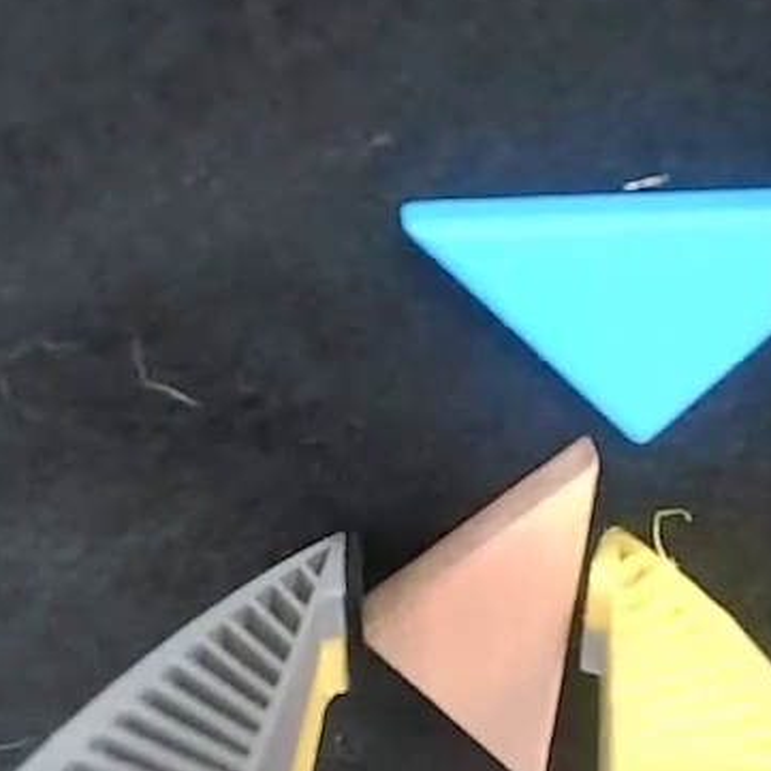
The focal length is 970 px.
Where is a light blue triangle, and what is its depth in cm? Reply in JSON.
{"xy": [650, 280], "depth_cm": 10.9}
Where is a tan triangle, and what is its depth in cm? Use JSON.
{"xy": [488, 643], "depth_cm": 13.0}
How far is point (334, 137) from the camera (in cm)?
10.5
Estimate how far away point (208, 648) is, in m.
0.103
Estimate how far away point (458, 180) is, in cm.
10.7
